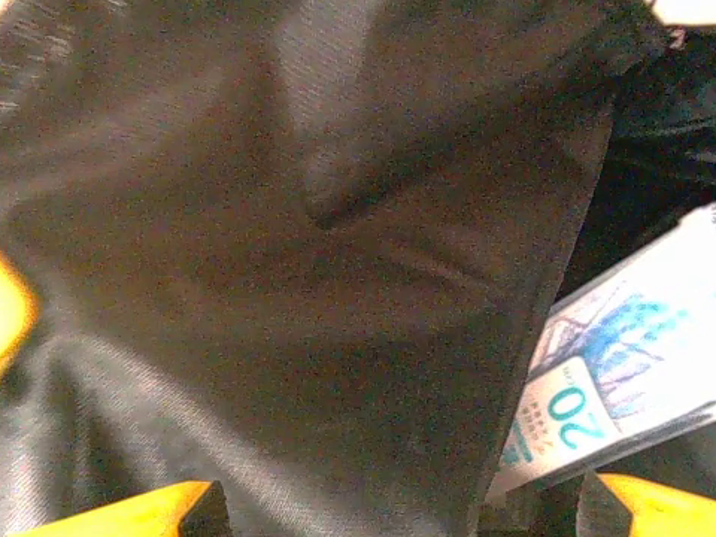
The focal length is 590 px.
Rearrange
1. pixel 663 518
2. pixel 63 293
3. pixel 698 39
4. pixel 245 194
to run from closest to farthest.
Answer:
pixel 663 518, pixel 63 293, pixel 245 194, pixel 698 39

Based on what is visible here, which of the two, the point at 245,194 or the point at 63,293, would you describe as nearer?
the point at 63,293

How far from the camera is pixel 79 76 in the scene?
0.110m

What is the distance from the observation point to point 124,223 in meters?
0.110

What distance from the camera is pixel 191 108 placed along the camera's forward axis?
4.66 inches

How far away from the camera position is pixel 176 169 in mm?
116

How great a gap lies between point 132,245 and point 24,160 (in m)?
0.022

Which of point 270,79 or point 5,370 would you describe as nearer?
point 5,370

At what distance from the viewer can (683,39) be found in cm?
27.7

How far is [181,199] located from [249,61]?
0.110ft

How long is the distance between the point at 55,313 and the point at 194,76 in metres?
0.052

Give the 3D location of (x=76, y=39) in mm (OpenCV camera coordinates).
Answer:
(-50, -40, 108)

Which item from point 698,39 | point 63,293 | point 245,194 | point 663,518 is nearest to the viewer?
point 663,518

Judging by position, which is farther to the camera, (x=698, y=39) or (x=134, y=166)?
(x=698, y=39)

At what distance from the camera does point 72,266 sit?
0.104 metres

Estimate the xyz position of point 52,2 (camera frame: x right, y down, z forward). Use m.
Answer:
(-0.052, -0.045, 0.104)

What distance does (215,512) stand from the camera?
3.47 inches

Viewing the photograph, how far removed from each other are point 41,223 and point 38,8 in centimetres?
3.6

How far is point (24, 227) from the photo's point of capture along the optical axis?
0.335 feet

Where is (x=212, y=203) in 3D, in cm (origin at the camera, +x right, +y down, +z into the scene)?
(-2.9, -1.3, 12.1)

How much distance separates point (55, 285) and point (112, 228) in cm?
1.4

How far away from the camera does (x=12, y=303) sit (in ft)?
0.321

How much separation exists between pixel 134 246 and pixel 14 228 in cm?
1.9
